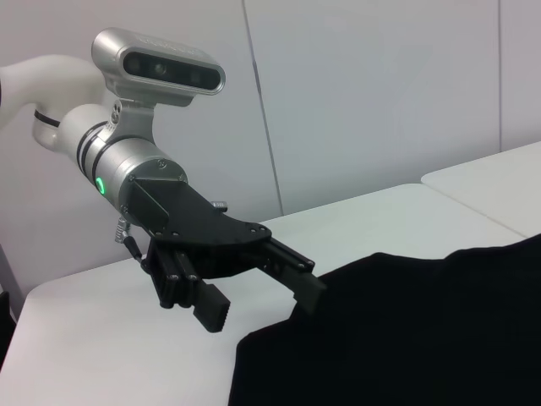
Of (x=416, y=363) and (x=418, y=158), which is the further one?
(x=418, y=158)

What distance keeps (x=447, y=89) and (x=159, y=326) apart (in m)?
0.580

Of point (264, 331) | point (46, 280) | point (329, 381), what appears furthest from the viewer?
point (46, 280)

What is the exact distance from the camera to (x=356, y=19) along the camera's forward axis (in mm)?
758

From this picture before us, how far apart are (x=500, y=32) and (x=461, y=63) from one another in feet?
0.239

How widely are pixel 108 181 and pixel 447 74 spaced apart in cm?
61.0

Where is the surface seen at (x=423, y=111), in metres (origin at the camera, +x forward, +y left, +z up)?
(0.837, -0.241, 0.152)

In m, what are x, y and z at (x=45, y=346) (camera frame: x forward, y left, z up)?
(0.565, 0.252, -0.155)

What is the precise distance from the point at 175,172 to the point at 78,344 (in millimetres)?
260

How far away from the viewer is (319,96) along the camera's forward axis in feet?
2.601

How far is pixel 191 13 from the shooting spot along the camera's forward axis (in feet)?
2.316

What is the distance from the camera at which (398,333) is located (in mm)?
472

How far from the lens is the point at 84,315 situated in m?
0.613

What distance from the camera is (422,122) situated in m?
0.844

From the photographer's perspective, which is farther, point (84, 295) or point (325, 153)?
point (325, 153)

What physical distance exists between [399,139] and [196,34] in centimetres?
36.4

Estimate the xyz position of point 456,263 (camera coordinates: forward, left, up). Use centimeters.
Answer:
(56.6, -19.9, -6.5)

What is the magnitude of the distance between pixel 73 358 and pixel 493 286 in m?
0.434

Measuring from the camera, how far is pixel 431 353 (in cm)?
44.1

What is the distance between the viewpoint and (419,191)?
2.554ft

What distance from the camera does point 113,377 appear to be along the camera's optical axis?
0.493m

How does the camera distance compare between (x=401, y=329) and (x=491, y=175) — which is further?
(x=491, y=175)

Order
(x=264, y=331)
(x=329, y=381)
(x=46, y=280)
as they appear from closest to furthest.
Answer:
1. (x=329, y=381)
2. (x=264, y=331)
3. (x=46, y=280)
